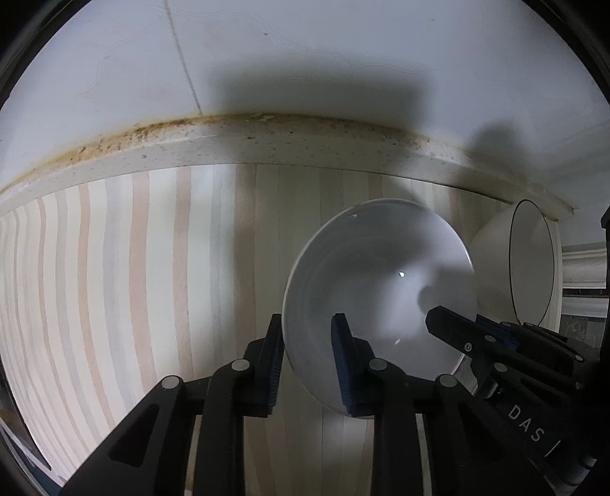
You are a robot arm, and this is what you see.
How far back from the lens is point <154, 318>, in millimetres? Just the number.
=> 130
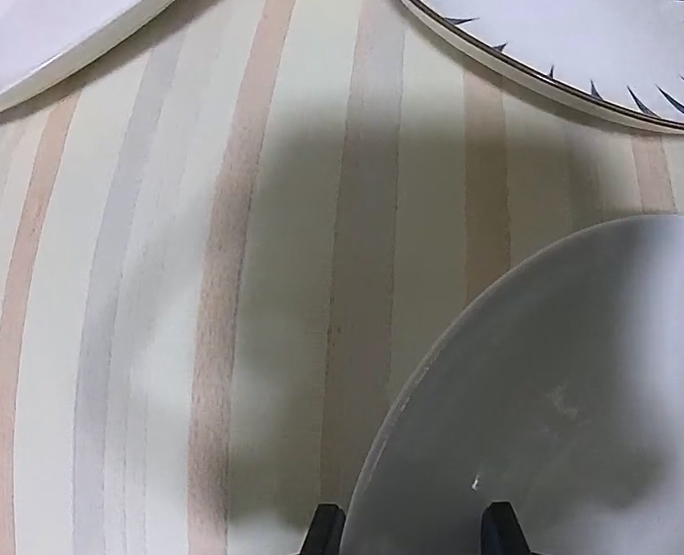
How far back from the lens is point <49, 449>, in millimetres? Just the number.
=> 131
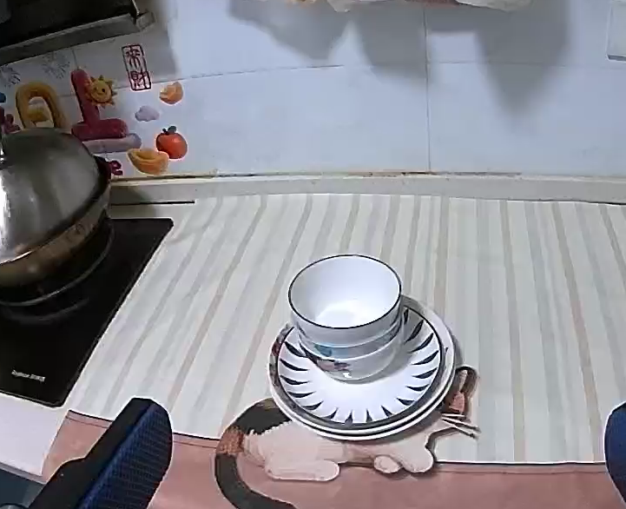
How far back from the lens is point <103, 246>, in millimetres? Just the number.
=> 773
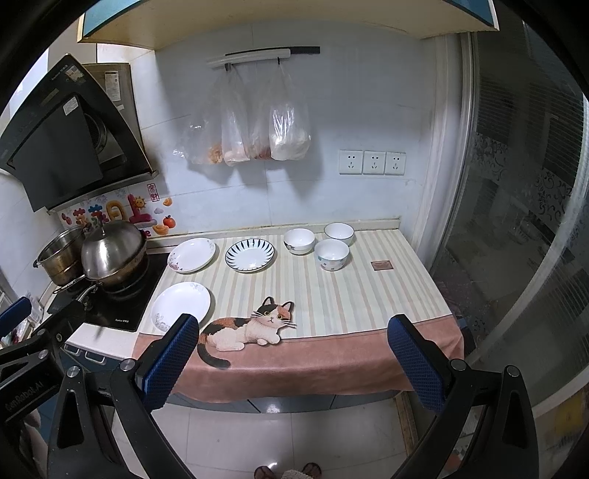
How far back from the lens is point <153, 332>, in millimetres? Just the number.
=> 561
